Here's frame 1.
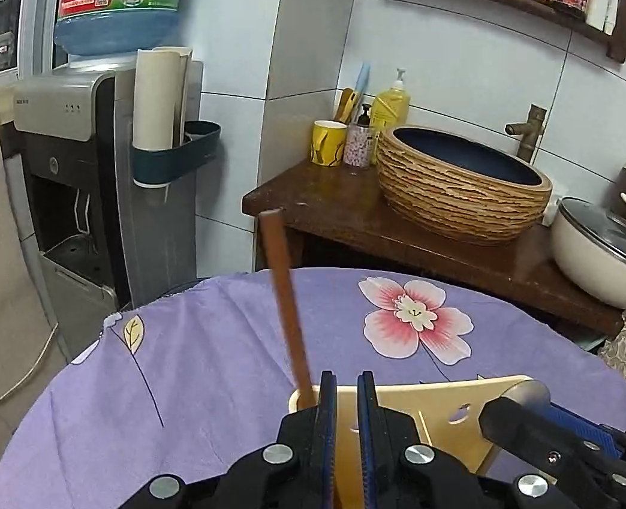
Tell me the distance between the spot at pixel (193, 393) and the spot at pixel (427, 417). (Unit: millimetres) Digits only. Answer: 226
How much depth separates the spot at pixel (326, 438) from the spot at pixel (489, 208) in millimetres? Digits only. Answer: 499
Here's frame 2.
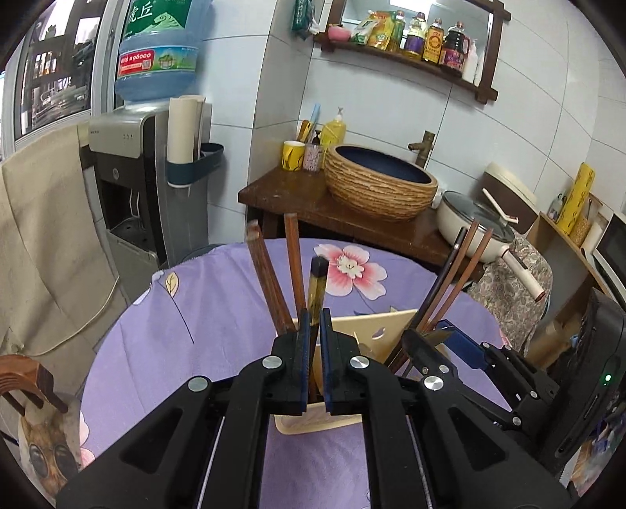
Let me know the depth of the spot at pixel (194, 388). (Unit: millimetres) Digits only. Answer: 64
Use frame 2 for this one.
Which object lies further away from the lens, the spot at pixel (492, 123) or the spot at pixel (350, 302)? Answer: spot at pixel (492, 123)
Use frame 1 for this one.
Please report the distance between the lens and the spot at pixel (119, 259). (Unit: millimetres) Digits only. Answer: 660
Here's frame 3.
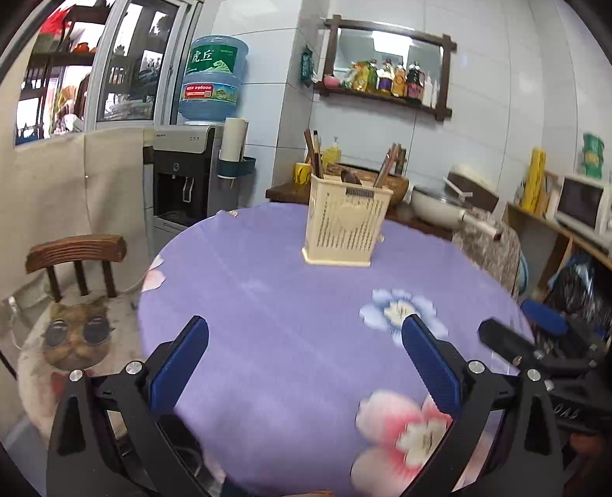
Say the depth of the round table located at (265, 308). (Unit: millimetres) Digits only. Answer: 310
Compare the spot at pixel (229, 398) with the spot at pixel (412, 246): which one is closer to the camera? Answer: spot at pixel (229, 398)
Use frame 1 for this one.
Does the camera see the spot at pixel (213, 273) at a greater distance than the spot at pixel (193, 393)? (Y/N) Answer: Y
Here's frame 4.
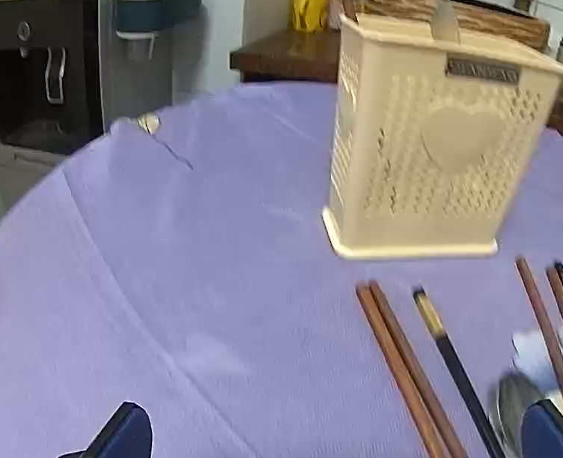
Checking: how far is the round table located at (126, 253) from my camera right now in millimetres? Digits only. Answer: 311
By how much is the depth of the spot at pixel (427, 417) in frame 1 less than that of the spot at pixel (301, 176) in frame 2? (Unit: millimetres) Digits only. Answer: 681
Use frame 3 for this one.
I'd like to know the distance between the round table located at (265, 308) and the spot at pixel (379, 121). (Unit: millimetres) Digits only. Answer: 1248
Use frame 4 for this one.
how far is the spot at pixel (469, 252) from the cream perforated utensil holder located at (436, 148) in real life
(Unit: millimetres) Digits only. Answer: 100
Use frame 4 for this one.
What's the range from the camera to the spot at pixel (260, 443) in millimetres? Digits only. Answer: 200
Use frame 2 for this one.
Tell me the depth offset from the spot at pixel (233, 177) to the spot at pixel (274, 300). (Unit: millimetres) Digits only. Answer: -612
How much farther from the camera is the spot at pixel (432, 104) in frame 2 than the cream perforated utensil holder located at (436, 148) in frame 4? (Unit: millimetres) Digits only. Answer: 486
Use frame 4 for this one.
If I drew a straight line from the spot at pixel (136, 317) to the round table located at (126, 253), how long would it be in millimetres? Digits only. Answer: 64
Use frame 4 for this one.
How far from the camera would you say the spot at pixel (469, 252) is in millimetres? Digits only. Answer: 329
